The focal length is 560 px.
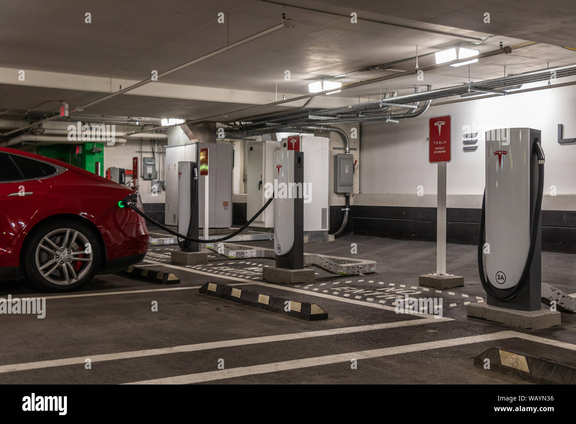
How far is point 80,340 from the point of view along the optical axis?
13.6ft

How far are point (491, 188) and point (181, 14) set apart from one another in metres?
5.13

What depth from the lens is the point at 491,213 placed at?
16.5ft

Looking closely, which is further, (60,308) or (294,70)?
(294,70)

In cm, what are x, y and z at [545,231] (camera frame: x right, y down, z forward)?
(544, 42, 1186)

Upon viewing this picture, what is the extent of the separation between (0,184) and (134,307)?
1.80 m

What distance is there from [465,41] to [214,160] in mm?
8883

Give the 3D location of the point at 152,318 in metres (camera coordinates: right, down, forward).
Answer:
(-1.20, 0.94, 4.97)

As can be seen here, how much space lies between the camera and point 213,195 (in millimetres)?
16422

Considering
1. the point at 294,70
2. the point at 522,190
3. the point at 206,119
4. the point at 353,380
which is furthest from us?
the point at 206,119

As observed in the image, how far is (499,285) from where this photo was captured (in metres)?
4.90

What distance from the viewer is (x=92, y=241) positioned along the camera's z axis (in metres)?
5.98

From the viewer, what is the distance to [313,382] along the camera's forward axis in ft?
10.5

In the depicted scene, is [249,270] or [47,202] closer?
[47,202]

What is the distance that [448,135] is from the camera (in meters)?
7.05

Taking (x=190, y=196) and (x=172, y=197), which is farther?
(x=172, y=197)

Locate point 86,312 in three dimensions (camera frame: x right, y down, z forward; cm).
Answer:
(-186, 92, 516)

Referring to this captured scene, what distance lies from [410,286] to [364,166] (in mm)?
9905

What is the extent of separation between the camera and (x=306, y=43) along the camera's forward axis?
31.1ft

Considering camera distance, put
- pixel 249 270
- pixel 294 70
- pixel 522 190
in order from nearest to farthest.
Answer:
pixel 522 190, pixel 249 270, pixel 294 70

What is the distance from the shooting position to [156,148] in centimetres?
2378

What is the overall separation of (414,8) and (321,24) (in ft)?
8.20

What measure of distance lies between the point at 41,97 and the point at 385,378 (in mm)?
12608
